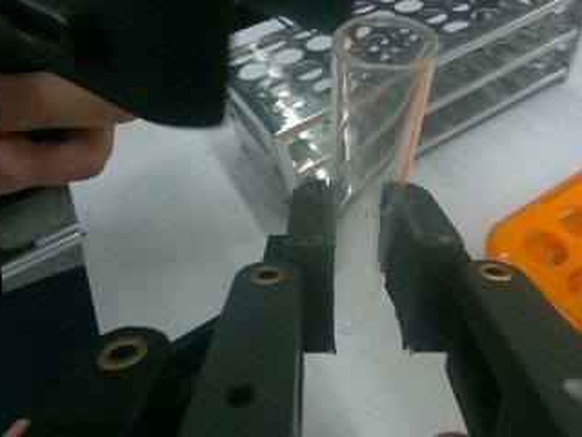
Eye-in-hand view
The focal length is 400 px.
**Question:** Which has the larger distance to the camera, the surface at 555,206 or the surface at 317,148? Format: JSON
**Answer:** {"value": "surface at 317,148"}

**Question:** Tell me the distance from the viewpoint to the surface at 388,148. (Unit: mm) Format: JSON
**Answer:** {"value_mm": 73}

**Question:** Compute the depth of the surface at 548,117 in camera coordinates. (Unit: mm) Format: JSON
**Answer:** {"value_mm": 268}

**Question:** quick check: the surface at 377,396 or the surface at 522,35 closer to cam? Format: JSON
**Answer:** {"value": "surface at 377,396"}

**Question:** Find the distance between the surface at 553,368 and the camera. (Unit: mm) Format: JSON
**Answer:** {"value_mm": 49}

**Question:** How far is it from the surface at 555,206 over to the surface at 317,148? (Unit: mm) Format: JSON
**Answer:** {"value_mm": 125}

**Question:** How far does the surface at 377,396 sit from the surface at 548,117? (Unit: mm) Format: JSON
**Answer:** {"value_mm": 231}

